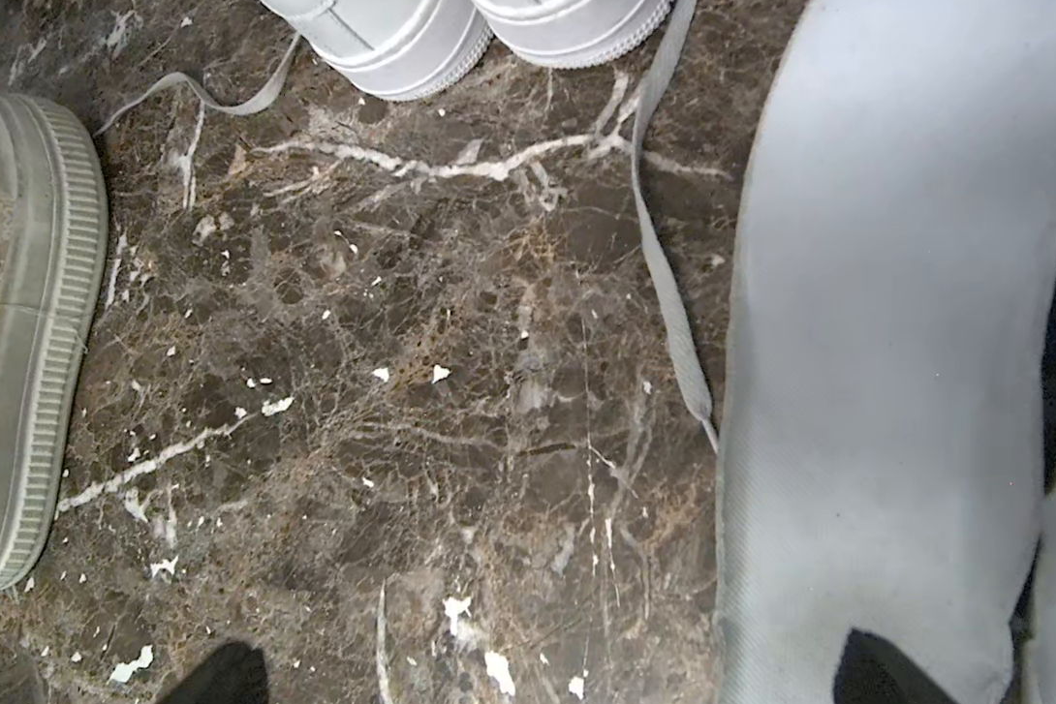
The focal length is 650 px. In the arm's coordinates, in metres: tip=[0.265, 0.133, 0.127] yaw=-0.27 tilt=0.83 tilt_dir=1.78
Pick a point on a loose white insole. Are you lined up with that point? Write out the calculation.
Loose white insole: at (910, 264)
Spot straight below the gripper: (718, 572)
Offset right in the image: about 0.059 m
Offset up in the image: about 0.078 m
Image right, in the arm's axes = (cos(yaw), sin(yaw)) = (cos(-0.27), sin(-0.27)) = (0.964, -0.267)
Image up, in the arm's axes = (-sin(yaw), cos(yaw)) = (0.267, 0.964)
Move = offset right * image right + offset up * image up = 0.059 * (0.964, -0.267) + 0.078 * (0.267, 0.964) = (0.078, 0.059) m
Goal = tip + move = (0.265, 0.133) + (0.078, 0.059) = (0.343, 0.192) m
Distance to move = sqrt(0.078^2 + 0.059^2) = 0.098 m
Lined up (within 0.02 m)? 0.098 >= 0.02, so no
